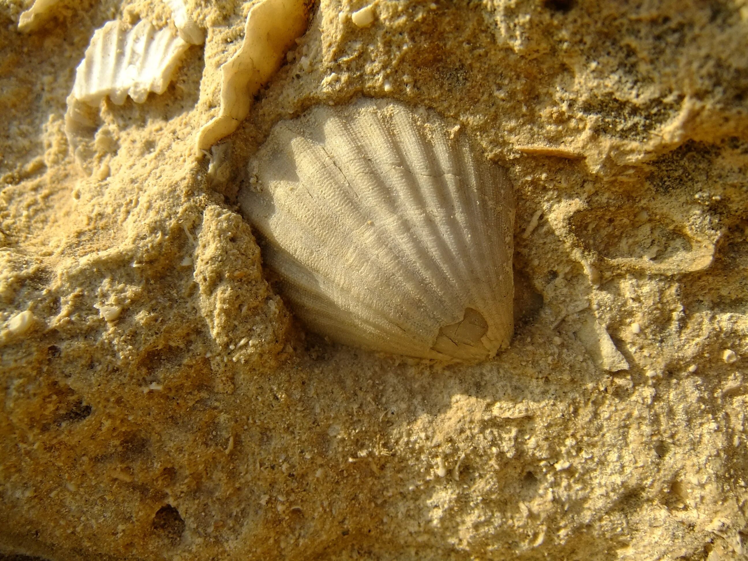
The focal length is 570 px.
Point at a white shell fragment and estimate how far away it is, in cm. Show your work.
Pixel: (387, 230)
Edge pixels: (273, 131), (511, 335)
Size in the image = √((511 - 273)² + (335 - 131)²) = 313 px
Real size ≈ 3.0 cm
Depth = focal length × real size / size in the image = 570 × 3.0 / 313 = 5.5 cm
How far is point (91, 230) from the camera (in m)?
0.058
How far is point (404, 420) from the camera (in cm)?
5.8
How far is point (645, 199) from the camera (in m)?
0.053
